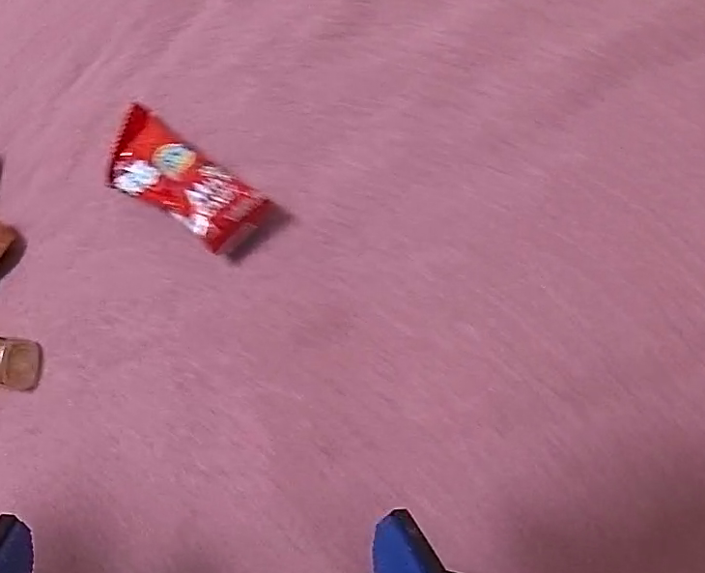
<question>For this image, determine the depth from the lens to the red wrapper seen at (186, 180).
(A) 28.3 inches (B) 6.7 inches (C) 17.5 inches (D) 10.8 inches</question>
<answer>D</answer>
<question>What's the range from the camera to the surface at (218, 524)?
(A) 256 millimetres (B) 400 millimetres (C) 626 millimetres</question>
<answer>A</answer>
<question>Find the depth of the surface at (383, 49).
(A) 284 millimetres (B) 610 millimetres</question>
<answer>A</answer>
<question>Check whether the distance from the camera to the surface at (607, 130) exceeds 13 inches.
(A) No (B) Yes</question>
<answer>A</answer>
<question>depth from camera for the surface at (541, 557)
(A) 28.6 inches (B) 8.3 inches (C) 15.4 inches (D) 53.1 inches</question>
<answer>B</answer>
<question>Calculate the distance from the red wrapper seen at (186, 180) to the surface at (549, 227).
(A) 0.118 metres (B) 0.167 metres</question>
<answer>B</answer>
